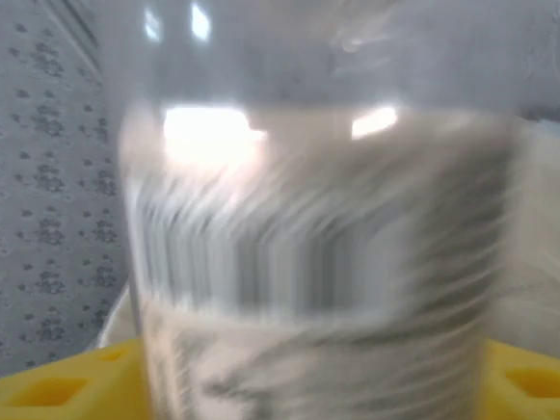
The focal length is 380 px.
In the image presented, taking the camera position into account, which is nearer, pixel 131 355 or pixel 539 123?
pixel 131 355

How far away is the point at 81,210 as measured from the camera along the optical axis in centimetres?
63.4

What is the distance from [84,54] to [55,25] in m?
0.049

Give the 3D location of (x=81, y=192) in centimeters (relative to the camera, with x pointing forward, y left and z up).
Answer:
(62.7, 32.7, 2.9)

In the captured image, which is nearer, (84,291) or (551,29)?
(551,29)

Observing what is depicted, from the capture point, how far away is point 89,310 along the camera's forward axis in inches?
27.05

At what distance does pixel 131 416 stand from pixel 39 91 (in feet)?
1.998

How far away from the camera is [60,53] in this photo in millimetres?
556

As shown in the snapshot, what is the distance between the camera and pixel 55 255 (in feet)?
2.041

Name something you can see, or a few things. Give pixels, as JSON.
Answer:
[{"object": "blurred clear bottle", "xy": [319, 266]}]

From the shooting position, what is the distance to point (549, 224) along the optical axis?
0.196 metres

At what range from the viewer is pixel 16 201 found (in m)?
0.565

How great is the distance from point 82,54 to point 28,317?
0.426 m

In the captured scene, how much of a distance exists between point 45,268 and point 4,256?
0.061 m

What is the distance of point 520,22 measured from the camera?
0.696 ft

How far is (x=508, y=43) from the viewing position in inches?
8.79

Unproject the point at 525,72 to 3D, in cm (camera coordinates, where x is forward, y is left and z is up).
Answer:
(22.9, -15.4, 8.6)

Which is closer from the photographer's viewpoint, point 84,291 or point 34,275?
point 34,275
